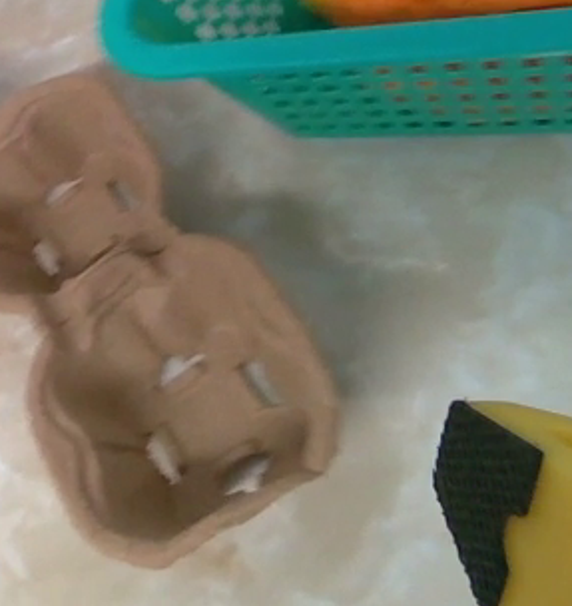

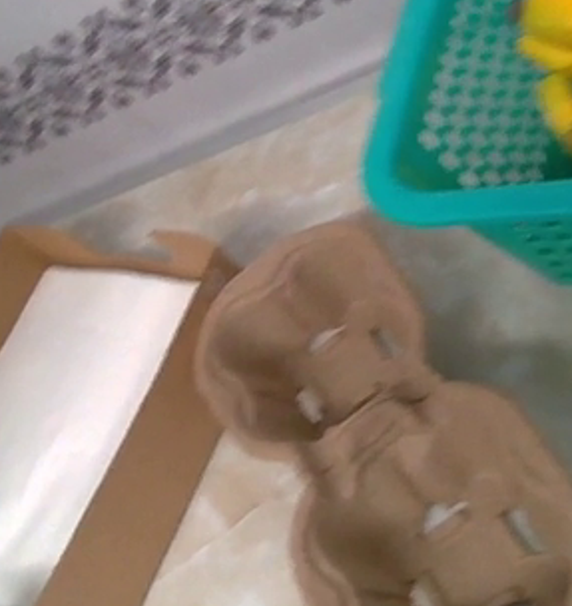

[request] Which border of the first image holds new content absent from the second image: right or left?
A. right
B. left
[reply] A.
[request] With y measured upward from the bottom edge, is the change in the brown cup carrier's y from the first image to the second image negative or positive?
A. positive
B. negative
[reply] B.
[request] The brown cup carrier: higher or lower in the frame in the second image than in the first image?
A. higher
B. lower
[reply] B.
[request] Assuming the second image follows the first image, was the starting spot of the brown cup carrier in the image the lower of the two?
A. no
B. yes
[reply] A.
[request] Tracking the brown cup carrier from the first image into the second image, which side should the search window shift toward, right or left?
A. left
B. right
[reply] B.
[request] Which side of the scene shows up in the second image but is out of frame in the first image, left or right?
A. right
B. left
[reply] B.
